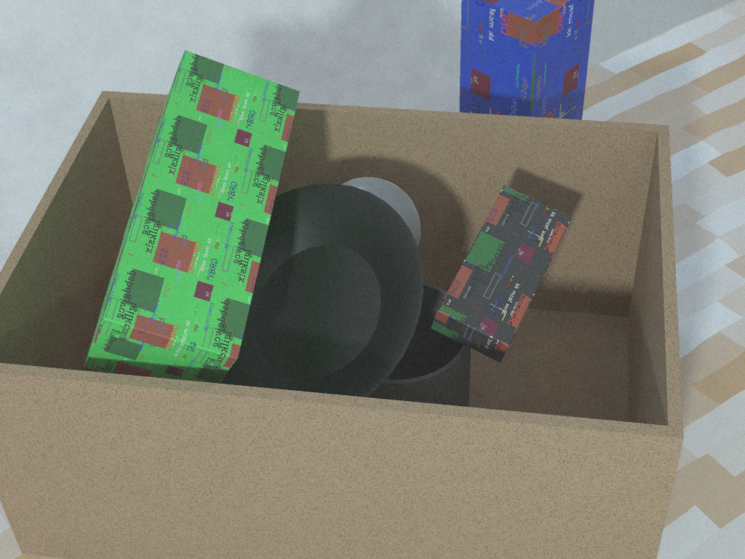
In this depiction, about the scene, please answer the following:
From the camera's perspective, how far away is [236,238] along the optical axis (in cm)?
64.8

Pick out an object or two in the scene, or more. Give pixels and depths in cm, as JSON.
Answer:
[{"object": "box", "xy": [500, 274], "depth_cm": 70.5}]

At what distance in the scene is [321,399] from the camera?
1.966ft

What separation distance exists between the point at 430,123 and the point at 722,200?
31.4 centimetres

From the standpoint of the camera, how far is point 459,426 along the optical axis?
1.944ft

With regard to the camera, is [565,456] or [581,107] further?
[581,107]

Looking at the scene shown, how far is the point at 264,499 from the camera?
0.661 meters

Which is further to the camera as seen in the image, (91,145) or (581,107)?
(581,107)

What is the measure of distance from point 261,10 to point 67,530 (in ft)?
2.392

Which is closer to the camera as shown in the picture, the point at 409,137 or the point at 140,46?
the point at 409,137

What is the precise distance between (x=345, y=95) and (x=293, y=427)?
2.863 ft

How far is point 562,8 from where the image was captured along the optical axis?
0.815m

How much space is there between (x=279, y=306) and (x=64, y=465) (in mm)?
155

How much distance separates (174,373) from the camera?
64.4cm

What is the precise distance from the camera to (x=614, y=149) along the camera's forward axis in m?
0.771

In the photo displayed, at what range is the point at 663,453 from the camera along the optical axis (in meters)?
0.583

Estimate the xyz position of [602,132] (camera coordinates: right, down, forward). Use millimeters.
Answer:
(148, -95, 763)

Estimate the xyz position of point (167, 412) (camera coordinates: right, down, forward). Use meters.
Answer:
(-0.107, 0.070, 0.621)
